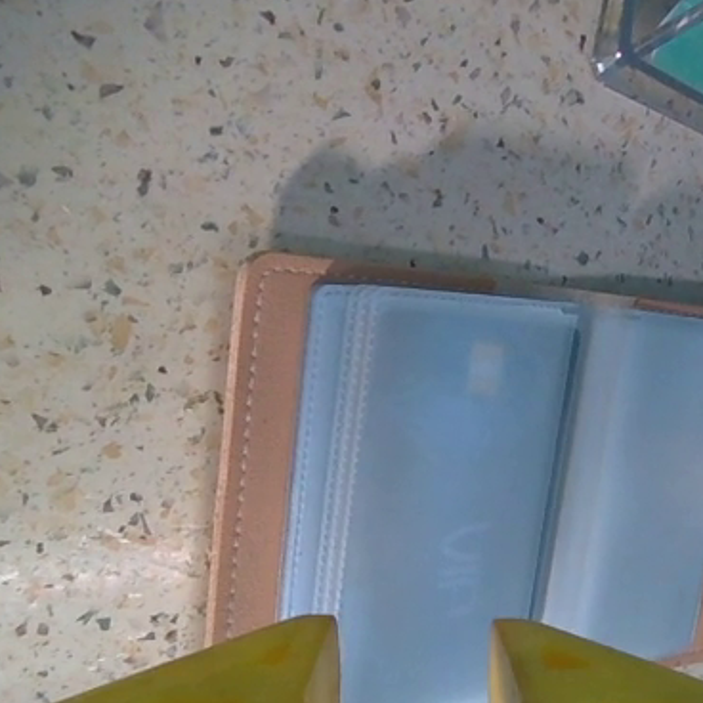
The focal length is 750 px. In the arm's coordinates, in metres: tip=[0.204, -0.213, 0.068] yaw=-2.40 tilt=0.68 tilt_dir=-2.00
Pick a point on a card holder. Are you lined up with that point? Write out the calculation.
Card holder: at (442, 482)
Going straight down, the gripper lands at: (241, 523)
Offset right in the picture ≈ 0.041 m
Offset up in the picture ≈ 0.002 m
Picture right, in the arm's axes = (cos(yaw), sin(yaw)) = (cos(-2.40), sin(-2.40)) = (-0.737, -0.675)
Picture up, in the arm's axes = (-sin(yaw), cos(yaw)) = (0.675, -0.737)
Move = offset right · picture right + offset up · picture up = 0.041 · (-0.737, -0.675) + 0.002 · (0.675, -0.737) = (-0.029, -0.029) m
Target = tip + move = (0.204, -0.213) + (-0.029, -0.029) = (0.175, -0.242) m
Distance to move = √((-0.029)² + (-0.029)²) = 0.041 m
Lined up (within 0.02 m)? 0.041 ≥ 0.02, so no
